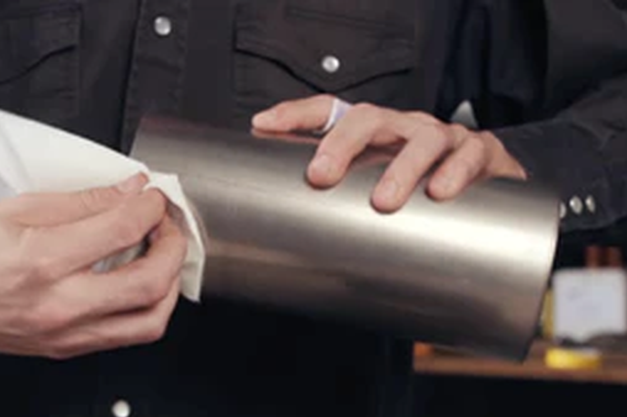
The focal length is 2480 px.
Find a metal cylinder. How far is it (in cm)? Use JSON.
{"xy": [359, 245], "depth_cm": 127.0}
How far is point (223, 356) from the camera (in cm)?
148.7
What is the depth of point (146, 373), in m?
1.48
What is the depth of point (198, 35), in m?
1.50
